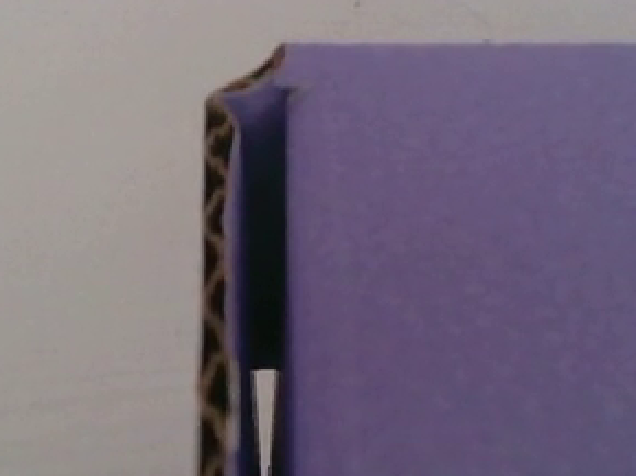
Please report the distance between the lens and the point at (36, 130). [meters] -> Depth: 0.213 meters.
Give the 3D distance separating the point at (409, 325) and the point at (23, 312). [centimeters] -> roughly 15.3 centimeters
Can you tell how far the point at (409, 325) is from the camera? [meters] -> I'd estimate 0.067 meters.
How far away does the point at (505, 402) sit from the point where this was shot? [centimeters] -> I'd say 6.3 centimeters.
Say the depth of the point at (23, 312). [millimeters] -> Maybe 199 millimeters.
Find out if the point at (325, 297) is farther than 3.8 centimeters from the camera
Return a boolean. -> True
